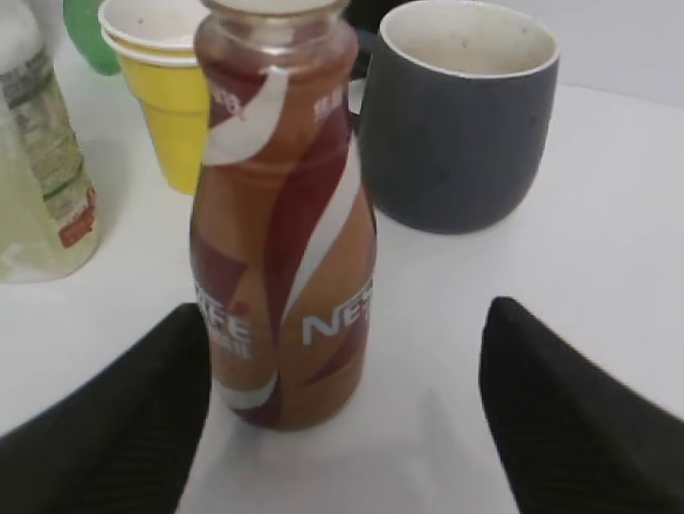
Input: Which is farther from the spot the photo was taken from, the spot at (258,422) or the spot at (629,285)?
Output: spot at (629,285)
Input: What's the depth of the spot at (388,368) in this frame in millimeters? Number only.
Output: 221
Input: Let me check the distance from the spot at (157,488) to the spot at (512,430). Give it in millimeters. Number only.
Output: 61
